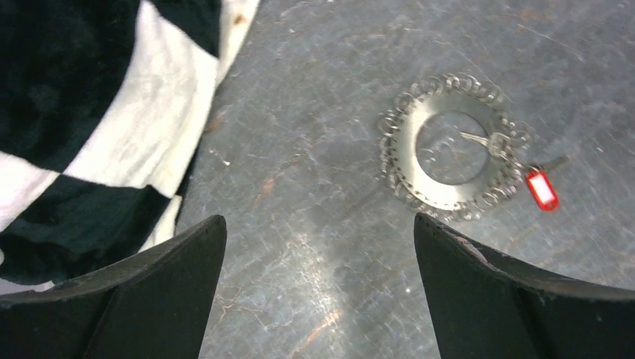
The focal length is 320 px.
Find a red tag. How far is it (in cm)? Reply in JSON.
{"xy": [541, 188], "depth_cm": 36.2}
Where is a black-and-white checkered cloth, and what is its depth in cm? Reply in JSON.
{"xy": [90, 112], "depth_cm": 25.2}
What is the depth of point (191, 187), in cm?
38.6
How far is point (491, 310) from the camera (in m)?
0.082
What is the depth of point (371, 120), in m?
0.378
